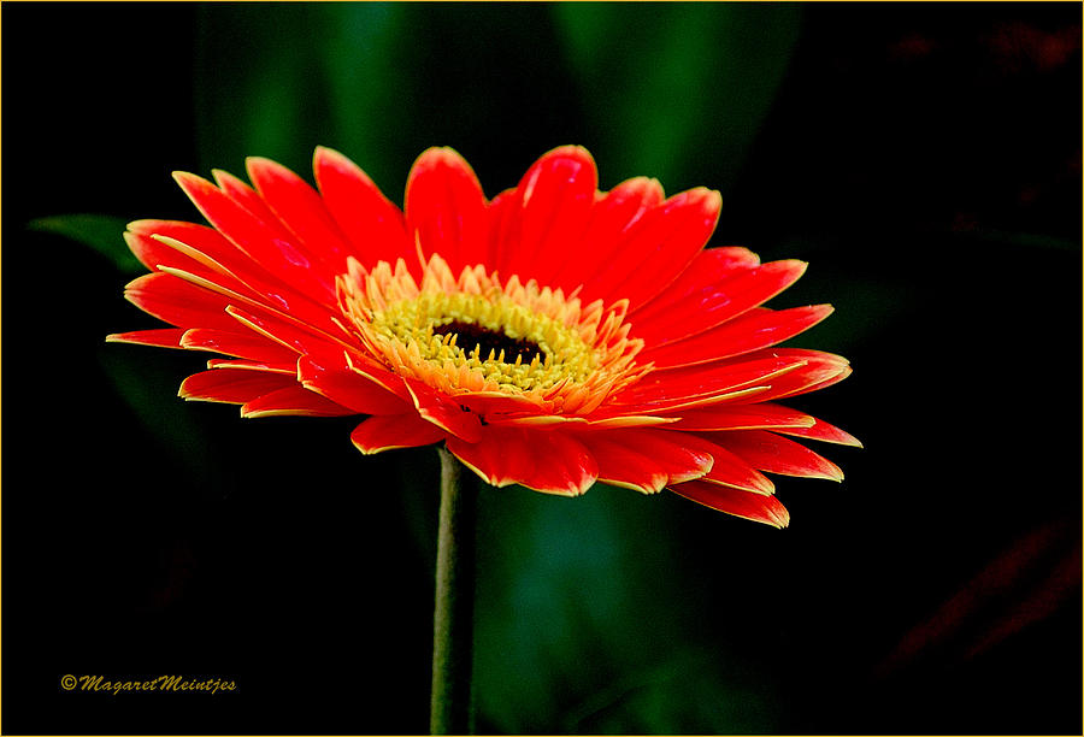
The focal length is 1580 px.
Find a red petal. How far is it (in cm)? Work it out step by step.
Location: (722, 376)
Opposite edges: (613, 400), (840, 364)
Apparent size = √((840 − 613)² + (400 − 364)²) = 230 px
Real size ≈ 2.9 cm
Distance from the camera = focal length × real size ÷ apparent size = 1580 × 2.9 ÷ 230 = 19.9 cm
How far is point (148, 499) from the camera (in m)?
0.24
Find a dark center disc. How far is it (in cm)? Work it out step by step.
Location: (490, 342)
Opposite edges: (434, 326), (545, 357)
Apparent size = √((545 − 434)² + (357 − 326)²) = 115 px
Real size ≈ 1.6 cm
Distance from the camera = focal length × real size ÷ apparent size = 1580 × 1.6 ÷ 115 = 22.0 cm
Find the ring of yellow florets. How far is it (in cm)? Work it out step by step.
Location: (489, 335)
Opposite edges: (340, 299), (648, 369)
Apparent size = √((648 − 340)² + (369 − 299)²) = 316 px
Real size ≈ 4.3 cm
Distance from the camera = focal length × real size ÷ apparent size = 1580 × 4.3 ÷ 316 = 21.5 cm
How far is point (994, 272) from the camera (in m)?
0.24
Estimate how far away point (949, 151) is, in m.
0.28
